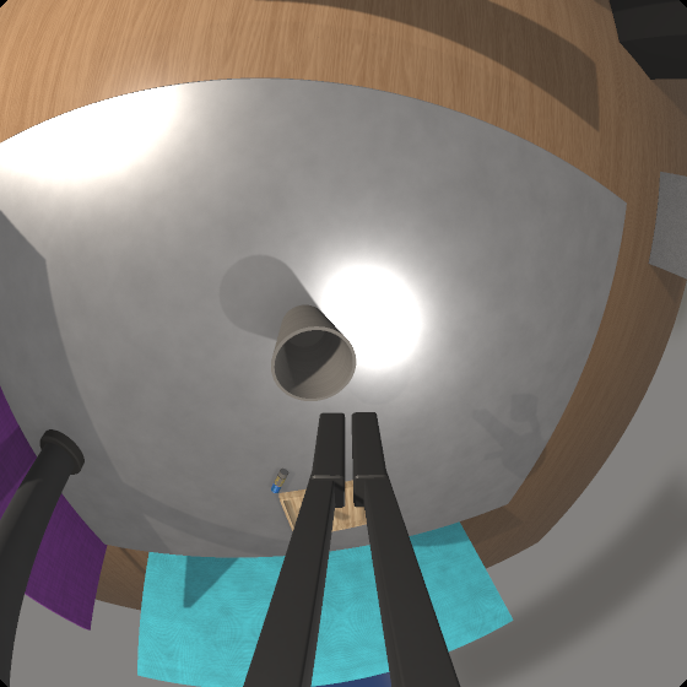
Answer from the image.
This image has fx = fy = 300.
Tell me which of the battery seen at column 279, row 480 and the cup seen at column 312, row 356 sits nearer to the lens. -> The cup is closer.
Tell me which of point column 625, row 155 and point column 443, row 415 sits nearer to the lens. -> Point column 443, row 415 is closer.
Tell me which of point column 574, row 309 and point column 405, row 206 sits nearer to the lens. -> Point column 405, row 206 is closer.
